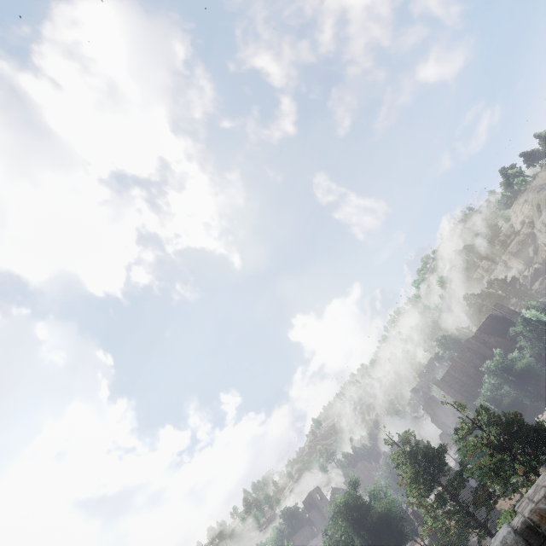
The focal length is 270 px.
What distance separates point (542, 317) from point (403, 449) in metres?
33.0

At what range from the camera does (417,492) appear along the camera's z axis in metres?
18.7

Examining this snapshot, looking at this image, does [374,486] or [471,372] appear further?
[471,372]

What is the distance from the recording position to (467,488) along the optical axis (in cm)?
3356

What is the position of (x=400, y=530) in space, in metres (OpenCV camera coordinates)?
(14.02, 28.27, 30.00)

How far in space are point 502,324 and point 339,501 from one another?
157ft

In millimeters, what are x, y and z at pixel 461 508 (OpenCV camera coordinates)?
(12503, 15551, 18062)

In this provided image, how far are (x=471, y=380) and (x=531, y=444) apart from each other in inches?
1693

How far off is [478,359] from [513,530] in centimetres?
5187

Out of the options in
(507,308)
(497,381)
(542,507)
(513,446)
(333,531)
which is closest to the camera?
(542,507)

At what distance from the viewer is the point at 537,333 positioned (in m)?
39.3

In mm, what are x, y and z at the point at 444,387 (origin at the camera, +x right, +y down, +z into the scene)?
(30055, 20162, 47969)

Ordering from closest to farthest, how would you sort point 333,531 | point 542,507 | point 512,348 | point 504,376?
point 542,507 < point 333,531 < point 504,376 < point 512,348

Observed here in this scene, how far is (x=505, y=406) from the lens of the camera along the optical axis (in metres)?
36.6

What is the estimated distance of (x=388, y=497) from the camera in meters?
31.8

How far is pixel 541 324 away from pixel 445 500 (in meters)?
34.6

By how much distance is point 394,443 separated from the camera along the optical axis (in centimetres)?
2202

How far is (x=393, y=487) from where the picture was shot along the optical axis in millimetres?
53250

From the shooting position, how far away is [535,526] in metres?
6.14

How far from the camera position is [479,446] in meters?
12.8

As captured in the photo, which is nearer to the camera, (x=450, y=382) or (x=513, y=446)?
(x=513, y=446)

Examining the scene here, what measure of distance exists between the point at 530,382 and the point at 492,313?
22755 millimetres

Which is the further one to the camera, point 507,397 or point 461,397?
point 461,397
